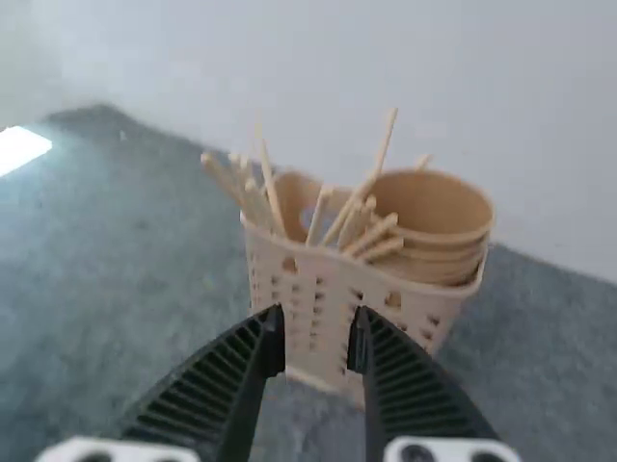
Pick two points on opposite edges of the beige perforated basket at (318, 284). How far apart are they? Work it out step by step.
Actual span ≈ 13.5 cm
Edges: (246, 254), (443, 338)
Span in the image = √((443 - 246)² + (338 - 254)²) = 214 px
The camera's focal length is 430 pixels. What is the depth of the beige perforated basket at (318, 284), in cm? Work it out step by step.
Distance from the camera = focal length · actual span / span in the image = 430 · 13.5 / 214 = 27.1 cm
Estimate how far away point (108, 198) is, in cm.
52.5
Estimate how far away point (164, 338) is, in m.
0.377
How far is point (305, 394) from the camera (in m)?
0.343
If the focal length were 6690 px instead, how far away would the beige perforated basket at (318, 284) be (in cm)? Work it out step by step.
Distance from the camera = focal length · actual span / span in the image = 6690 · 13.5 / 214 = 422.0 cm
